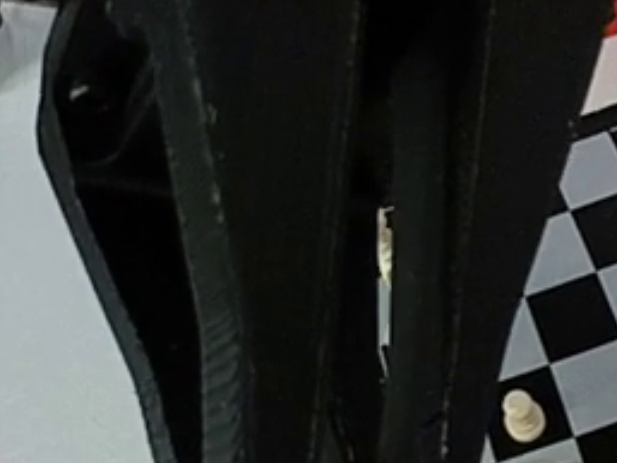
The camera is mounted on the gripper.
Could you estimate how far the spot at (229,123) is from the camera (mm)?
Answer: Depth: 71 mm.
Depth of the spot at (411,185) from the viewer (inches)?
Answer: The depth is 3.4 in.
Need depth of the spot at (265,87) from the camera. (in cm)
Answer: I'd say 7.1 cm.
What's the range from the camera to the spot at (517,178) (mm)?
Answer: Roughly 84 mm from the viewpoint.
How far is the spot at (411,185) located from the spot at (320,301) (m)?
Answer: Estimated: 0.019 m.
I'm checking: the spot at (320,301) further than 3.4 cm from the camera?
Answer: Yes.
